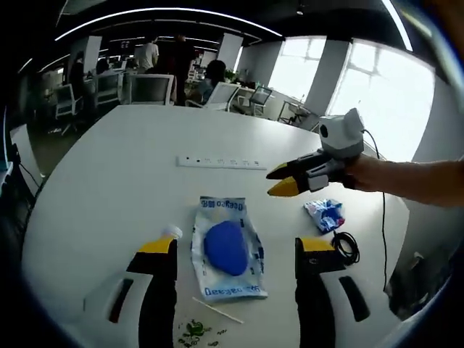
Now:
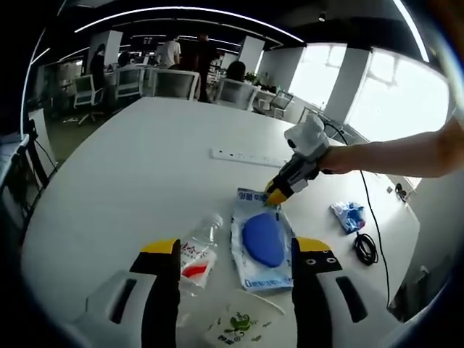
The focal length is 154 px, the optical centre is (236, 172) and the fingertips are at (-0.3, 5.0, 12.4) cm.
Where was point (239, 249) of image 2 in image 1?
[200, 258]
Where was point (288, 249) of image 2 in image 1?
[253, 256]
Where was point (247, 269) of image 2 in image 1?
[207, 278]
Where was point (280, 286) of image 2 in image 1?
[240, 295]
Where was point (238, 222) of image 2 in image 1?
[199, 232]
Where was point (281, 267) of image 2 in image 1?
[244, 275]
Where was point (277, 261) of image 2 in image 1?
[239, 269]
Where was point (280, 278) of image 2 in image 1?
[242, 287]
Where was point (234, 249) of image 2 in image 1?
[194, 259]
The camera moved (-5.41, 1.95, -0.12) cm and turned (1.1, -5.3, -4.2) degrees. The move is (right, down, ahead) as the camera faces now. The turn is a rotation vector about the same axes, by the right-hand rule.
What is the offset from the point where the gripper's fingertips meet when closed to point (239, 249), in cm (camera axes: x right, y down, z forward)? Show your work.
Same point in image 1: (200, 258)
Lens distortion: too large to triangulate
Depth by eye ~ 22.3 cm
Right of the camera ~ 0.5 cm
Down from the camera ~ 12.1 cm
From the fingertips = (right, down, depth) - fingertips = (0.5, 12.1, 22.3) - (-0.3, 5.0, 12.4) = (0.8, 7.1, 9.9) cm
Would closing now pinch that exact spot? no
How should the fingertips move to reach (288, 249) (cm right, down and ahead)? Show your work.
Same point in image 1: (253, 256)
Lens distortion: too large to triangulate
Depth by eye ~ 24.6 cm
Right of the camera ~ 9.7 cm
Down from the camera ~ 14.1 cm
From the fingertips = (right, down, depth) - fingertips = (9.7, 14.1, 24.6) - (-0.3, 5.0, 12.4) = (10.0, 9.1, 12.2) cm
Would closing now pinch that exact spot? no
